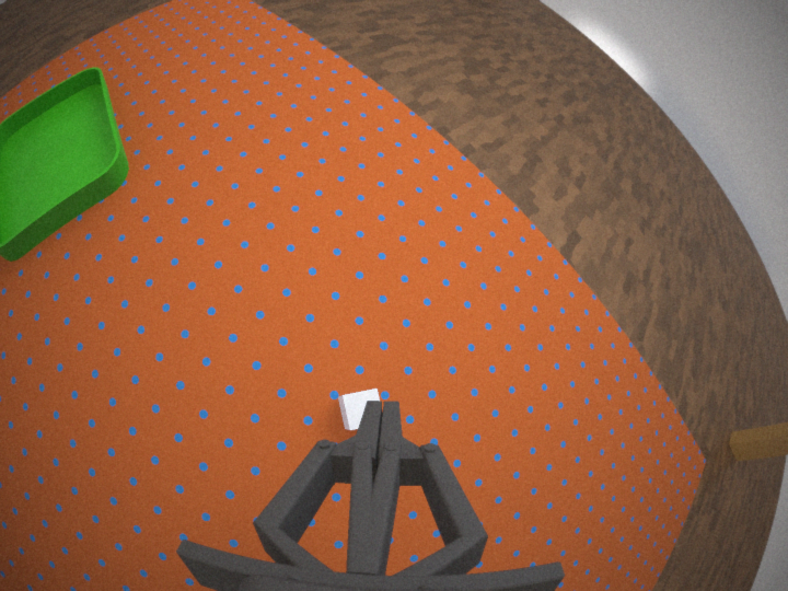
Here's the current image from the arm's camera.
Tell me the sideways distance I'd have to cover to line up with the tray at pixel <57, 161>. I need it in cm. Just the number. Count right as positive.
-36.1

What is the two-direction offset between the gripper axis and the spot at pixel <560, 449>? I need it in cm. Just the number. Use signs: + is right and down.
(16.5, 12.3)

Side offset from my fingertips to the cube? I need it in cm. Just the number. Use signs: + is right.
-2.3

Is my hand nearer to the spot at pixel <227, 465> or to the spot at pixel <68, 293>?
spot at pixel <227, 465>

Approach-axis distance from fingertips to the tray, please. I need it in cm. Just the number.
10.8

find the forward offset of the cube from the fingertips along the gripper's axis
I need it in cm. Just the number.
5.9

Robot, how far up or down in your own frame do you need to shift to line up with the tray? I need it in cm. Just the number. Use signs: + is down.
-17.7

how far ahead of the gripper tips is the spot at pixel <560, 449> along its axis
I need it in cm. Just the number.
10.3

